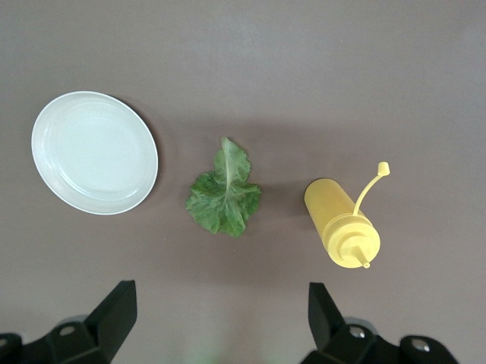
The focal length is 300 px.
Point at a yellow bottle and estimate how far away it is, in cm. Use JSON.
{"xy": [350, 238], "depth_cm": 33.1}
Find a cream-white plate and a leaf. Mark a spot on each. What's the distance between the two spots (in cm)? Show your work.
Cream-white plate: at (95, 151), depth: about 47.4 cm
Leaf: at (222, 202), depth: about 48.4 cm
Difference across the image: about 22.2 cm
Depth difference = 48.4 - 47.4 = 1.0 cm
Total distance = sqrt(difference across the image^2 + depth difference^2) = sqrt(22.2^2 + 1.0^2) = 22.2 cm
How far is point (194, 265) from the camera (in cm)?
54.7
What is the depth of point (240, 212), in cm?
49.4
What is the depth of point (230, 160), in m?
0.467
